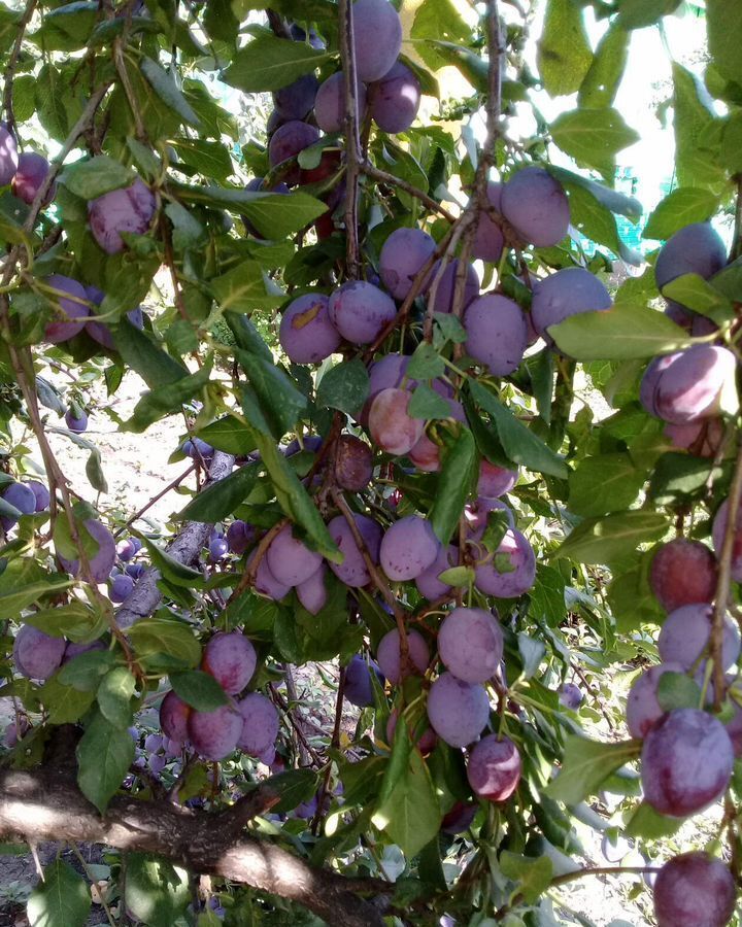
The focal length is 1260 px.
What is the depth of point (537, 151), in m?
0.725
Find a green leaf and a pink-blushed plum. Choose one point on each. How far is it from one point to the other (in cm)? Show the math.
Green leaf: pixel (618, 334), depth ≈ 56.2 cm
Pink-blushed plum: pixel (685, 762), depth ≈ 50.8 cm
Gap in the image plane ≈ 17.9 cm
Depth gap = 56.2 − 50.8 = 5.4 cm
Distance = √(gap in the image plane² + depth gap²) = √(17.9² + 5.4²) = 18.7 cm
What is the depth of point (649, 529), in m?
0.653
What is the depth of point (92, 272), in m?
0.727
